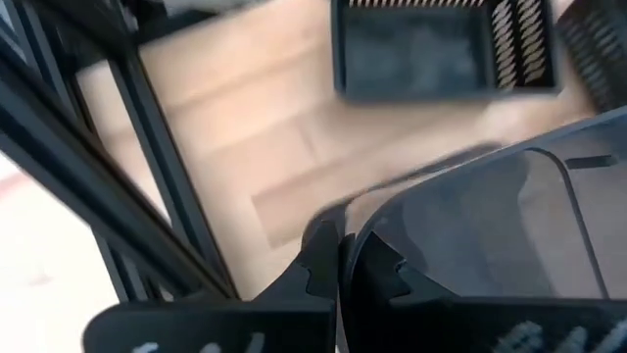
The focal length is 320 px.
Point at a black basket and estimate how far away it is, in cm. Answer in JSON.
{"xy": [423, 49], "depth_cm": 26.8}
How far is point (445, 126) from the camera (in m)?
0.26
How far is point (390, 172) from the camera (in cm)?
25.8
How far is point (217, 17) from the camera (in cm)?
26.4
